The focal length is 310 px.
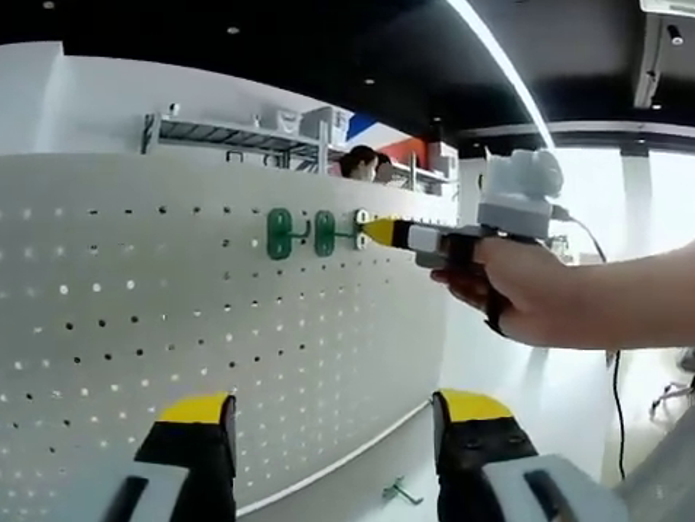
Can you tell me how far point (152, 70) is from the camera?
6.369 feet

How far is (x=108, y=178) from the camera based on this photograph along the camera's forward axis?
6.03 inches

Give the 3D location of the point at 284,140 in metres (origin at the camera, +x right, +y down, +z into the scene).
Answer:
(-0.576, -1.118, 2.677)

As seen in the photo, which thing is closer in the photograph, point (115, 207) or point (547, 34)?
point (115, 207)

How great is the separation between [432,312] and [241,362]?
0.327 meters

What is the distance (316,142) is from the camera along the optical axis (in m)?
2.704

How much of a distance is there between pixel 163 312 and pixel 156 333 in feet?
0.055

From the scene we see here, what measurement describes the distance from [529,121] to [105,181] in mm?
5401

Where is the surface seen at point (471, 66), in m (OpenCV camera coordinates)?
(1.401, -2.121, 2.710)

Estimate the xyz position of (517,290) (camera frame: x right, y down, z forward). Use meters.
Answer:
(0.132, 0.024, 0.211)

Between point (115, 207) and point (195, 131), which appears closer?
point (115, 207)

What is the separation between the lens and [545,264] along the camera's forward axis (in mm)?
200

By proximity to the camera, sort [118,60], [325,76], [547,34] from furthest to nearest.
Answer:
[325,76] > [547,34] > [118,60]

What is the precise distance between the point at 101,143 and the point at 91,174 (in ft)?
8.538

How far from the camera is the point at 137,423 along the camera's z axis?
178 millimetres

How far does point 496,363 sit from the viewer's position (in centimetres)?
67.5

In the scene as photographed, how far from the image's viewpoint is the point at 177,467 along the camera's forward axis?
55 millimetres

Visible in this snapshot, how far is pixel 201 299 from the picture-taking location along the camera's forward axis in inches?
8.47

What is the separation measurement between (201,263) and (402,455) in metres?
0.382

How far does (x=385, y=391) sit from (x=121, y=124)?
2747mm

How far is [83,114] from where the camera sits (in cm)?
159.9

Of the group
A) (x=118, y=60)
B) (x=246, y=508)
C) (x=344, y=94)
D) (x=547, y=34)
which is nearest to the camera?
(x=246, y=508)
